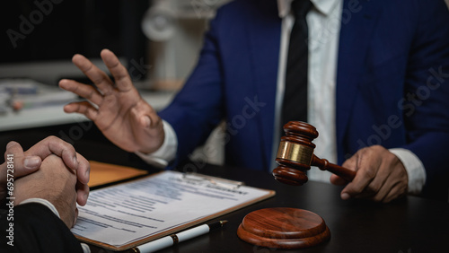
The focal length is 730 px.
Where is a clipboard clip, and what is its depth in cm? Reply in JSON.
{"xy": [212, 180], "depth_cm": 102.6}
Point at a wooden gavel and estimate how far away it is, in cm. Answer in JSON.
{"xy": [302, 156], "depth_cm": 82.7}
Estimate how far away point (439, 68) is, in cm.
126.4
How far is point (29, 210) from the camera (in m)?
0.752
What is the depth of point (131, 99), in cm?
112.4
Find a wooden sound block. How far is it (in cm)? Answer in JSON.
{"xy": [284, 228], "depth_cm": 79.6}
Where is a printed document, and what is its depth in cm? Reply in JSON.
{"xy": [158, 206], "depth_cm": 90.8}
